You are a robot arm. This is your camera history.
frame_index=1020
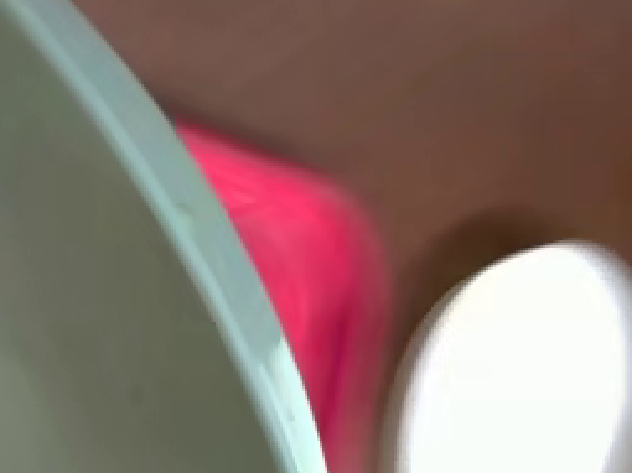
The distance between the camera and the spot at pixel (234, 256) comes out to 93 mm.
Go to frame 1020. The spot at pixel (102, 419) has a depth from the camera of 101 mm.
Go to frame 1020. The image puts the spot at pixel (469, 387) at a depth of 397 mm.
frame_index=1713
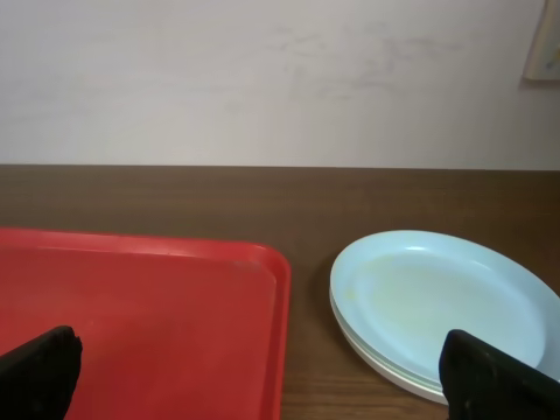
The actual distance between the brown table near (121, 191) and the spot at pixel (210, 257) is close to 227 mm.
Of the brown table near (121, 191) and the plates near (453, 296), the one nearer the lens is the plates.
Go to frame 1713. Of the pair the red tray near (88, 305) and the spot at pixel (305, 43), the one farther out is the spot at pixel (305, 43).
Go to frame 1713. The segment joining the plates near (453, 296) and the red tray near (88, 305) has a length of 335 mm.
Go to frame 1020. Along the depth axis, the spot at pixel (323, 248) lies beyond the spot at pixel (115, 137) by 252 mm.
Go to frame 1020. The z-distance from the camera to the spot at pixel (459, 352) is 390 mm.
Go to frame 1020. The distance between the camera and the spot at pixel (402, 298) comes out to 378 mm.
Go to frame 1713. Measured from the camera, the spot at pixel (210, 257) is 402 mm away.
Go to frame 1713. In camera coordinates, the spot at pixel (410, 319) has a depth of 330 mm.
